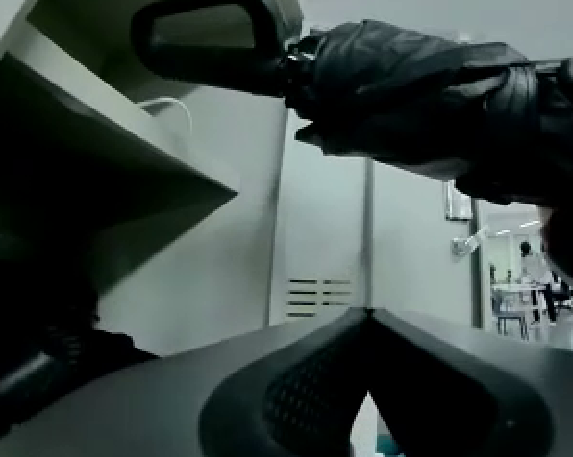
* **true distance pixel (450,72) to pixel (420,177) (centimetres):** 23.4
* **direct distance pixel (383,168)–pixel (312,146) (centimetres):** 8.4
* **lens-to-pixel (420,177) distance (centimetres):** 31.4
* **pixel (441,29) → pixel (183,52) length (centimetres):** 140.4
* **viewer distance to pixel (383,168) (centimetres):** 30.8
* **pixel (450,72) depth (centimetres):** 9.8
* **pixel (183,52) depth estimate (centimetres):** 17.8
